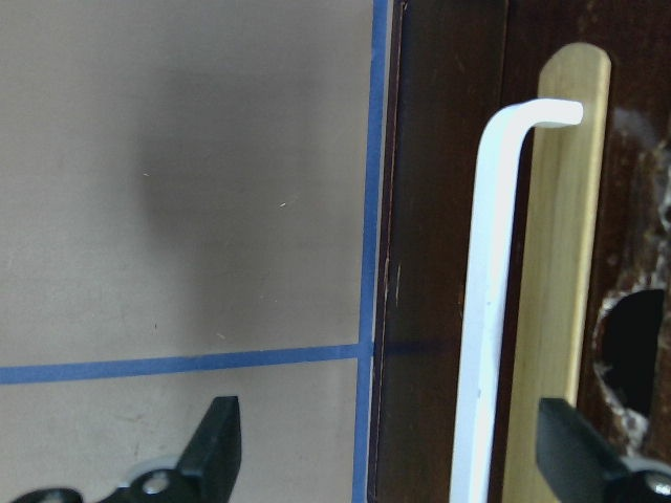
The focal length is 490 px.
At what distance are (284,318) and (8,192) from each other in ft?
0.547

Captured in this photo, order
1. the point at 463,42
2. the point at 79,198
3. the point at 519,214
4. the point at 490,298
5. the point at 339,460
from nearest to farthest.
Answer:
the point at 490,298, the point at 519,214, the point at 463,42, the point at 79,198, the point at 339,460

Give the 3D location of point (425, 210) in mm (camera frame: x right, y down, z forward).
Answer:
(49, -24, 272)

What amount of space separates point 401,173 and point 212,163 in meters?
0.113

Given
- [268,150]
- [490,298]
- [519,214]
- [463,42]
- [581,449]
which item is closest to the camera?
[581,449]

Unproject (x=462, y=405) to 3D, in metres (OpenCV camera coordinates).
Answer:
(0.044, 0.054, 0.173)

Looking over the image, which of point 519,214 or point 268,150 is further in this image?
point 268,150

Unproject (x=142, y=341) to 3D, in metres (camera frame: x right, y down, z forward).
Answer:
(-0.115, 0.051, 0.285)

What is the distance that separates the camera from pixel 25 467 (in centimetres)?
27.3

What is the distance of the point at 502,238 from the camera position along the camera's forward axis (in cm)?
16.1

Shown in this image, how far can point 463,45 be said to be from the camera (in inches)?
9.31

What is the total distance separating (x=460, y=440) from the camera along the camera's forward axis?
173 mm

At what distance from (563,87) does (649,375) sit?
0.098 m

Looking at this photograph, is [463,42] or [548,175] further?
[463,42]

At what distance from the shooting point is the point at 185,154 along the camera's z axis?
280mm

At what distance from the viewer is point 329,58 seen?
0.985ft

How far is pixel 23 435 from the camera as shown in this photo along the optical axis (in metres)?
0.271

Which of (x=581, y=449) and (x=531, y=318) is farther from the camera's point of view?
(x=531, y=318)

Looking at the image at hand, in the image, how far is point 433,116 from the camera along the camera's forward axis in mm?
263

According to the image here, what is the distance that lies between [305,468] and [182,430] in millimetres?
87

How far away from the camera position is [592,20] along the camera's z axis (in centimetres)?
16.2

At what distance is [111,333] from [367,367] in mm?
162

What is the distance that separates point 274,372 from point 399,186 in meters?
0.143
